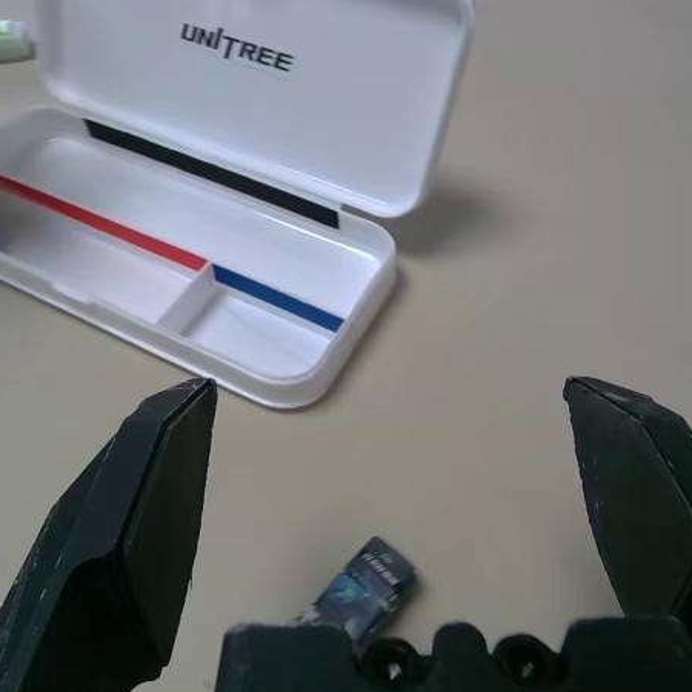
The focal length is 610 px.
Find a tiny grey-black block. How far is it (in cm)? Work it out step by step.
Pixel: (365, 585)
Endpoints: (334, 577), (385, 624)
Span in pixels = √((385 − 334)² + (624 − 577)²) = 69 px
Real span ≈ 1.9 cm
Distance from the camera = focal length × real span ÷ span in pixels = 610 × 1.9 ÷ 69 = 16.8 cm
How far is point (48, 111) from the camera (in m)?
0.308
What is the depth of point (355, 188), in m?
0.265
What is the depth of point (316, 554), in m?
0.185
